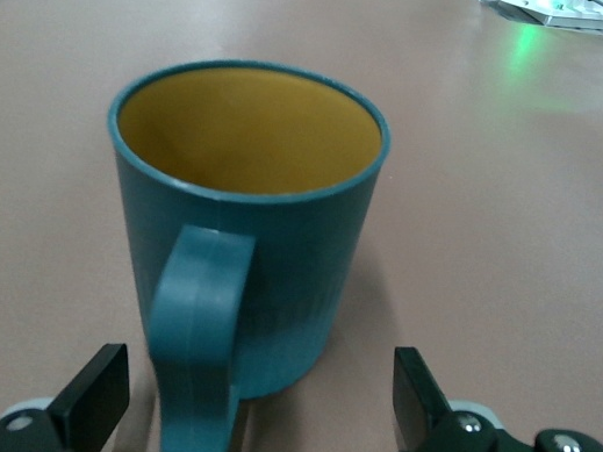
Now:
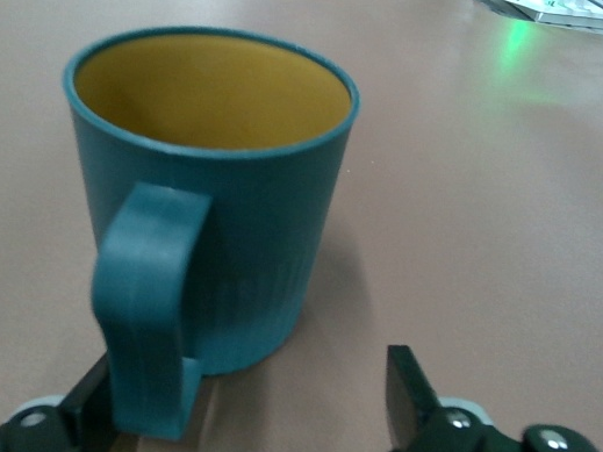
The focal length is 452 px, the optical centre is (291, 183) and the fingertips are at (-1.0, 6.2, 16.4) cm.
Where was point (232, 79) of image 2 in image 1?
[261, 110]
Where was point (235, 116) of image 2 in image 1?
[262, 145]
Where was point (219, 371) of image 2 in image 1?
[255, 394]
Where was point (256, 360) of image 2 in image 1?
[289, 382]
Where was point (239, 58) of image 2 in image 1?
[268, 90]
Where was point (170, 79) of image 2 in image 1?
[201, 112]
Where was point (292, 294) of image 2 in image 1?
[324, 320]
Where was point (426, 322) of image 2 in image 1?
[446, 334]
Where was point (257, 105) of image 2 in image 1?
[284, 134]
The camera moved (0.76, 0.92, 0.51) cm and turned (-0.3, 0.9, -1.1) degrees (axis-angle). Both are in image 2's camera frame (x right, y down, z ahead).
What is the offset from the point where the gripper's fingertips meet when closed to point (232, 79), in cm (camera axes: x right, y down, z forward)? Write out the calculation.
In image 1: (261, 110)
Lens distortion: small
Without the rotation = (261, 110) rotated by (0.3, -0.9, 1.1) degrees = (255, 107)
Disparity in y = 107 - 79 = 28 px
Pixels from centre = 107 - 183 = -76 px
Depth = (focal length * move down - pixels from centre * move ahead) / disparity = (452 * 0.92 - (-76) * 0.51) / 28 = (415.84 - (-38.76)) / 28 = 454.6 / 28 = 16.2 cm
Right of the camera = (x - centre x) * depth / focal length = (232 - 291) * 16.2 / 452 = -2.1 cm
Down from the camera = (y - centre y) * depth / focal length = (79 - 183) * 16.2 / 452 = -3.7 cm
From the fingertips = (right, down, depth) - fingertips = (-2.1, -3.7, 16.2) - (-1.0, 6.2, 16.4) = (-1.1, -9.9, -0.2) cm
Between the fingers? no
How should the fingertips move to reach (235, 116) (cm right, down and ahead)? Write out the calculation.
In image 1: (262, 145)
Lens distortion: small
Without the rotation = (262, 145) rotated by (0.3, -0.9, 1.1) degrees = (256, 142)
Disparity in y = 142 - 116 = 26 px
Pixels from centre = 142 - 183 = -41 px
Depth = (focal length * move down - pixels from centre * move ahead) / disparity = (452 * 0.92 - (-41) * 0.51) / 26 = (415.84 - (-20.91)) / 26 = 436.75 / 26 = 16.8 cm
Right of the camera = (x - centre x) * depth / focal length = (235 - 291) * 16.8 / 452 = -2.1 cm
Down from the camera = (y - centre y) * depth / focal length = (116 - 183) * 16.8 / 452 = -2.5 cm
From the fingertips = (right, down, depth) - fingertips = (-2.1, -2.5, 16.8) - (-1.0, 6.2, 16.4) = (-1.1, -8.7, 0.4) cm
Between the fingers? no
